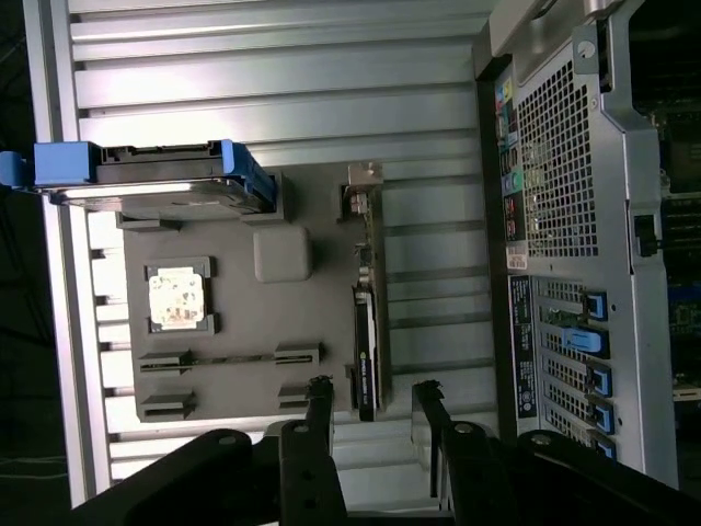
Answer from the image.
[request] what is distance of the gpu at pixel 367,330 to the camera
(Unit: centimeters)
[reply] 29.0
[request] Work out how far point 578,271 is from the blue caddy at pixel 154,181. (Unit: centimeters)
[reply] 23.7
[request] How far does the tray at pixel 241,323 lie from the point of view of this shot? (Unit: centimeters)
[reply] 36.4
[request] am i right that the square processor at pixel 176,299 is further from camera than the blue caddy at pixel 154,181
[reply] Yes.
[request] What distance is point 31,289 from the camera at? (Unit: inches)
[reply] 45.8
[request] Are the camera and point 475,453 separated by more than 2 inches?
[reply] Yes.
